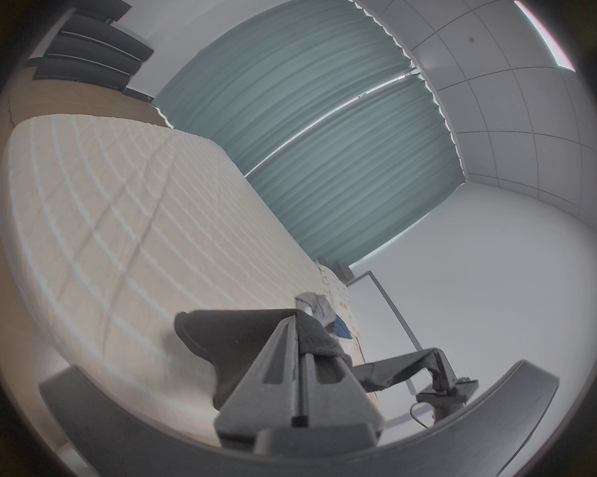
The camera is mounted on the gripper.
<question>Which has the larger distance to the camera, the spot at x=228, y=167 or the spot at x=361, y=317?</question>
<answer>spot at x=361, y=317</answer>
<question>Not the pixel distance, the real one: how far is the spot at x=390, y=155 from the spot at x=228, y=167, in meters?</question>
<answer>1.68</answer>
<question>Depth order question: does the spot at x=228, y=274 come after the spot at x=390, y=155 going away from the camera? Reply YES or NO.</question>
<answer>NO</answer>
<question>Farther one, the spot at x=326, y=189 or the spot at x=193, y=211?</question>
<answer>spot at x=326, y=189</answer>
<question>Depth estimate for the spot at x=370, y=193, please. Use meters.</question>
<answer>1.73</answer>
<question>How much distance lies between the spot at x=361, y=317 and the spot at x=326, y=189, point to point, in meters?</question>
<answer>1.36</answer>
